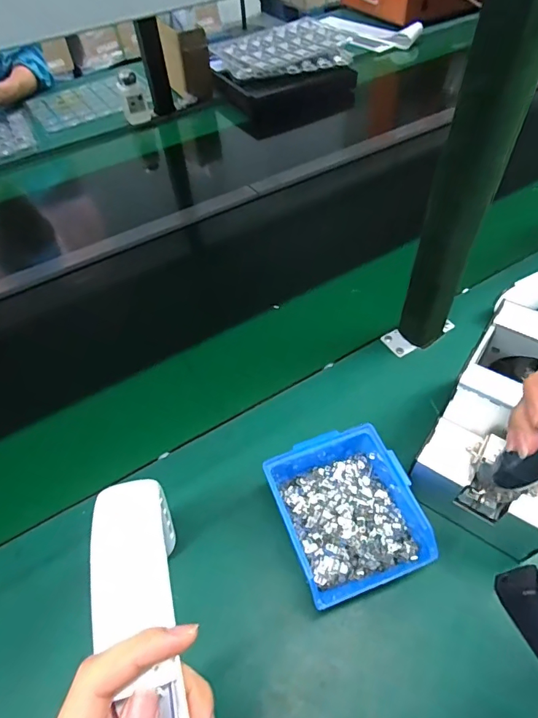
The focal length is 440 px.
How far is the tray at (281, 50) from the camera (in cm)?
122.7
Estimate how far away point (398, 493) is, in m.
0.39
